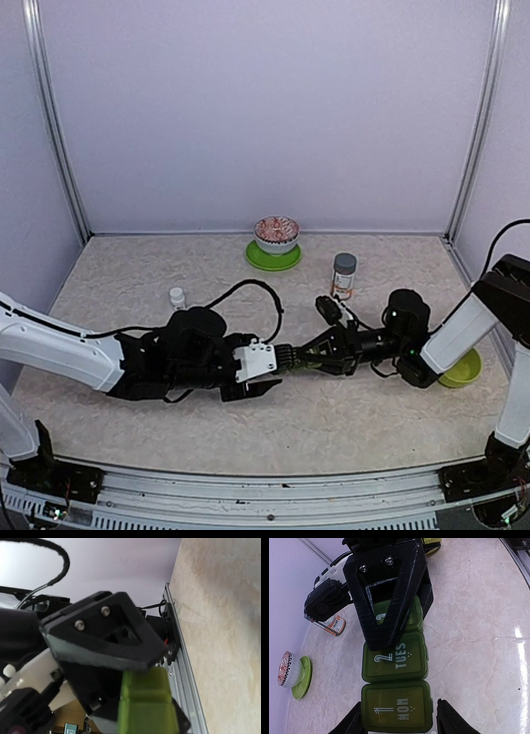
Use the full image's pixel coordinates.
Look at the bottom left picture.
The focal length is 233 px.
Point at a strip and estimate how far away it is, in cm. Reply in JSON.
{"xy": [145, 702], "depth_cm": 9.8}
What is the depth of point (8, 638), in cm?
19.8
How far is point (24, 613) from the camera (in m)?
0.221
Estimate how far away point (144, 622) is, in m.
0.140
